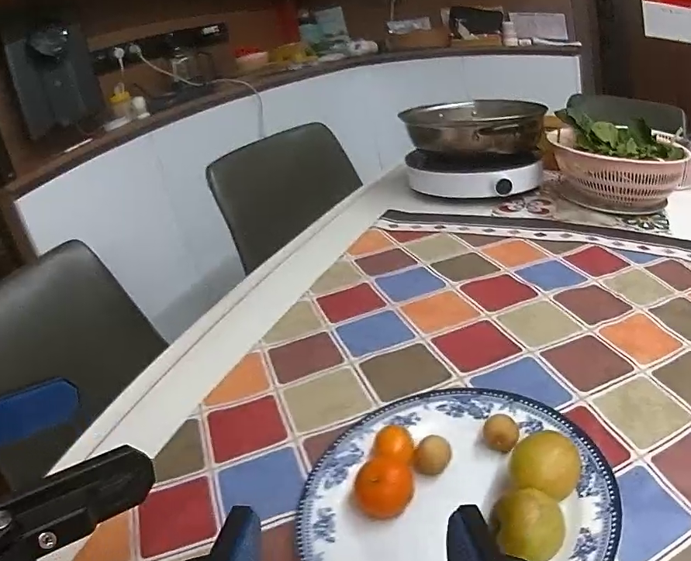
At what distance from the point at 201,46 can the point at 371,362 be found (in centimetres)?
163.9

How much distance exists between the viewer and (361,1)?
2.031 metres

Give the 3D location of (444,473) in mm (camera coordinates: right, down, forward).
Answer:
(71, 134, 313)

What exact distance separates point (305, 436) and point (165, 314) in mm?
876

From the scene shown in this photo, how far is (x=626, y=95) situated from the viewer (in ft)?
6.083

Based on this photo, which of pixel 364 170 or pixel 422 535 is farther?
pixel 364 170

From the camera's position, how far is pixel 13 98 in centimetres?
105.2

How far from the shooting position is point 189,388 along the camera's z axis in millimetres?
471

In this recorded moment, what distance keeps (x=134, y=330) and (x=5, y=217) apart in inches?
15.82

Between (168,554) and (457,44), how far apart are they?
203.7 cm

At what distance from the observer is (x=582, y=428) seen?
32.4 cm

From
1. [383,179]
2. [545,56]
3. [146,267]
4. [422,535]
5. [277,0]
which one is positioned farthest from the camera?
[277,0]

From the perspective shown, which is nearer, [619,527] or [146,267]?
[619,527]

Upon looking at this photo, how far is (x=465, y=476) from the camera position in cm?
30.7

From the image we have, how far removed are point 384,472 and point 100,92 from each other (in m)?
1.450

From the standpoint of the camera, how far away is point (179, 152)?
1153 millimetres

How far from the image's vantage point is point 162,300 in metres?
1.137

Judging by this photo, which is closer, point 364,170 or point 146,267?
point 146,267

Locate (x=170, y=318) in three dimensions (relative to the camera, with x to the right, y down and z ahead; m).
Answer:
(-0.444, 0.082, 1.159)

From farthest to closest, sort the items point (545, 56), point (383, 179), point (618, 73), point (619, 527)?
point (618, 73)
point (545, 56)
point (383, 179)
point (619, 527)

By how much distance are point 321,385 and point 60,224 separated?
76.5cm

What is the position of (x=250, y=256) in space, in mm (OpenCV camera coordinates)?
(-177, -49, 886)

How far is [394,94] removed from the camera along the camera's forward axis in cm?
194.2
